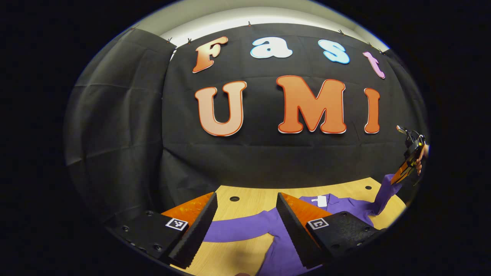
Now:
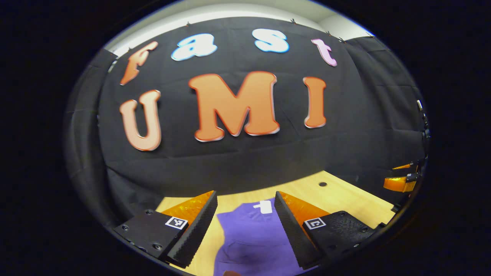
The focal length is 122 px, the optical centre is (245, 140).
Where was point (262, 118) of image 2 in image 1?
[334, 119]
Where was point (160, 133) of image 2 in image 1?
[242, 121]
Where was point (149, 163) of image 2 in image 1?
[220, 148]
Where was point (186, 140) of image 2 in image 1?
[266, 131]
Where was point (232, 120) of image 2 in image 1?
[311, 117]
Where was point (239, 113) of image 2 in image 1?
[317, 112]
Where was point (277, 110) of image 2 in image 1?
[345, 114]
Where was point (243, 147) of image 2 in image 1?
[315, 143]
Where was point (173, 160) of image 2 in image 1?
[248, 147]
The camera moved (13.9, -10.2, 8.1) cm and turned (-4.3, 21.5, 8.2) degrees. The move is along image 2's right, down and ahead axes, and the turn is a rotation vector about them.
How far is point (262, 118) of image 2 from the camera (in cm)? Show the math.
In image 1: (334, 119)
Lens distortion: too large to triangulate
Depth ≈ 50.8 cm
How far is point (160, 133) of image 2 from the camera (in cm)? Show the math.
In image 1: (242, 121)
Lens distortion: too large to triangulate
Depth ≈ 47.6 cm
